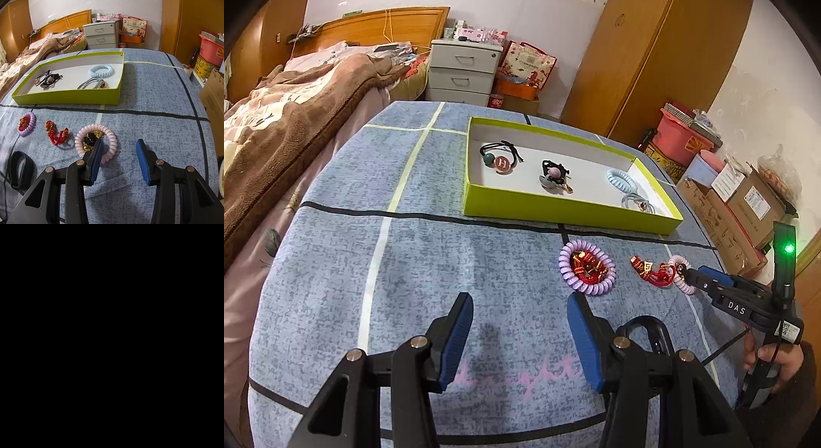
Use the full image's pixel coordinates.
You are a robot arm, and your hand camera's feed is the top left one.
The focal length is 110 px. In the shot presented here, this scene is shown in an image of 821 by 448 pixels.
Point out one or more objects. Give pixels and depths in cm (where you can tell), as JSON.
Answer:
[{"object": "white floor", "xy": [71, 78], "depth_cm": 22.4}, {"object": "small charm", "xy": [92, 82], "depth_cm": 20.0}, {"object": "black elastic band", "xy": [20, 170]}]

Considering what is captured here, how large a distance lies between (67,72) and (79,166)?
24.8cm

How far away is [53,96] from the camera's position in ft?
0.52

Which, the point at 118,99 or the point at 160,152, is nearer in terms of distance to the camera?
the point at 160,152

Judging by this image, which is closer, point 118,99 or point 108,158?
point 108,158

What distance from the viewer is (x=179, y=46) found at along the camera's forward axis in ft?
2.17

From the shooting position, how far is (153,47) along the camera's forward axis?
54.13 inches

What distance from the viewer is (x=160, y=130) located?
0.12 metres

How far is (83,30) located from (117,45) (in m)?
0.63

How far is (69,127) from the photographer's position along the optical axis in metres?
0.14

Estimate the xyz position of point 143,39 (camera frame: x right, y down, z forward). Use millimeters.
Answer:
(443, -1067, 1242)

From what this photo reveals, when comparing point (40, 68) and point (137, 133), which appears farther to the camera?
point (40, 68)

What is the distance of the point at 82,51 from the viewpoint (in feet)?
1.12

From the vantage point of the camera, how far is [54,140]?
132 mm

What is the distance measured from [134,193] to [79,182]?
0.06 metres

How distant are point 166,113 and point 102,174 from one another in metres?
0.12

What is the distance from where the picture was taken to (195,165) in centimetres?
8.8

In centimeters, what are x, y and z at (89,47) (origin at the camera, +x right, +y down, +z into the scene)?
(-29.8, -83.5, 117.4)
